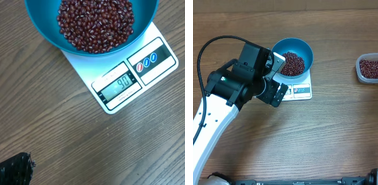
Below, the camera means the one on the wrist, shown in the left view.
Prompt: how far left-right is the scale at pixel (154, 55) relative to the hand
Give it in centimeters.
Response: right 6.0cm

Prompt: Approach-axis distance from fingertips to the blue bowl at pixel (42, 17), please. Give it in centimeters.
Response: approximately 19.7cm

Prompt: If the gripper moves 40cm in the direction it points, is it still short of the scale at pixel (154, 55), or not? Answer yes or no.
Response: no

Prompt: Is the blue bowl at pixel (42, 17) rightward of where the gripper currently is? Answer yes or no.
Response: no

